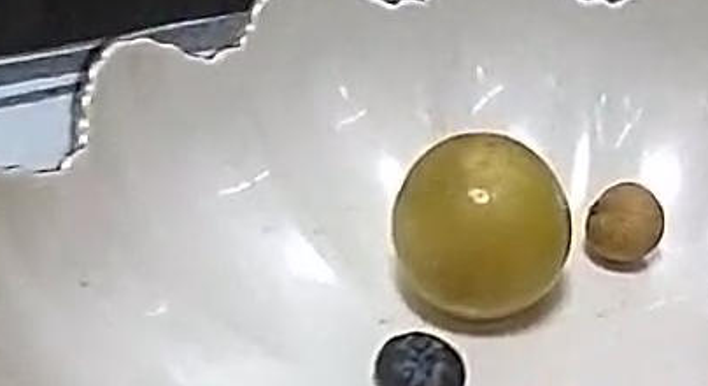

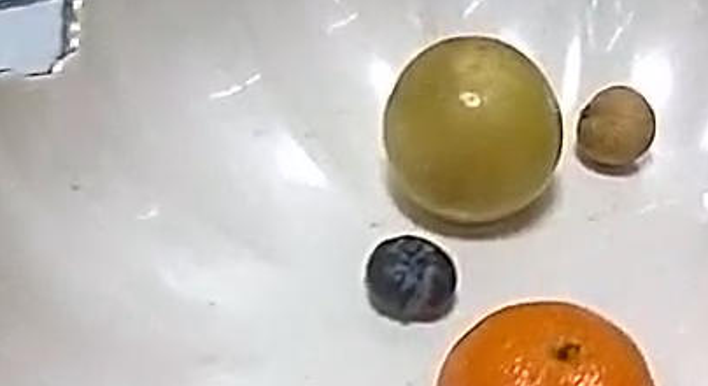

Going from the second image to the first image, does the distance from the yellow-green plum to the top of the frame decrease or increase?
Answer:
increase
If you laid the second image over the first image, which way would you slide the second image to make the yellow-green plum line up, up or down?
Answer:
down
